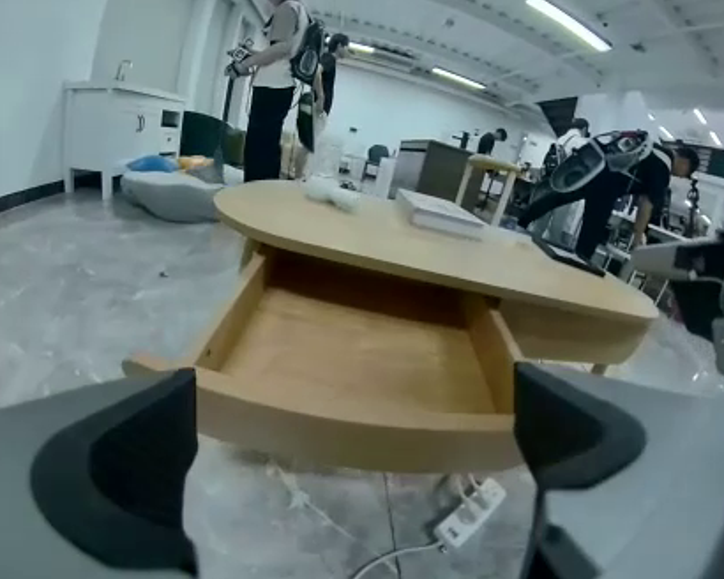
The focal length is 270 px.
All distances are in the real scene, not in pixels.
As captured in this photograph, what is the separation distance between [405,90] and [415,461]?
596.6 cm

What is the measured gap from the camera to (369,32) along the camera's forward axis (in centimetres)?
333.8

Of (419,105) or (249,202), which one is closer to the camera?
(249,202)

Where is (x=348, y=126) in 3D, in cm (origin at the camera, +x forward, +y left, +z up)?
(479.6, 27.2, 331.5)

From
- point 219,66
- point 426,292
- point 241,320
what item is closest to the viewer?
point 241,320

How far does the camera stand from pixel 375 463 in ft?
0.74

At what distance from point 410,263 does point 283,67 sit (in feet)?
5.16

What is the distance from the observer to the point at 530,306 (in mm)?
375

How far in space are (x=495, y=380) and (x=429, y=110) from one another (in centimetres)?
585.1

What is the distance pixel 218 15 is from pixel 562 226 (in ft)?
19.11

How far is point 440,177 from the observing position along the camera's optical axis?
1609mm

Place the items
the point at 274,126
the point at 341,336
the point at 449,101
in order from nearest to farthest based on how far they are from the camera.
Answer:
the point at 341,336 < the point at 274,126 < the point at 449,101

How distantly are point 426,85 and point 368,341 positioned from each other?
5936 mm

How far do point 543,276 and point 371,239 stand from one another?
31.3 cm

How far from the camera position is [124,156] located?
134.7 centimetres

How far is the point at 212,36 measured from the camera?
2410mm

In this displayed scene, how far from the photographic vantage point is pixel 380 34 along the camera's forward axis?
3361 mm

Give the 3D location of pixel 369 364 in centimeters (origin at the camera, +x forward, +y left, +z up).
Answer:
(32.6, -1.0, -9.2)

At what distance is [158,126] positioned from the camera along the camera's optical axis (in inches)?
62.35

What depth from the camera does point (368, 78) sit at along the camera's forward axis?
4.32 meters

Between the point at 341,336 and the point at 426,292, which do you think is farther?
the point at 426,292

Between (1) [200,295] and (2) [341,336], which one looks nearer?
(2) [341,336]

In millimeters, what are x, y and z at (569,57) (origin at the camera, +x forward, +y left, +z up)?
(2389, -3100, 3237)
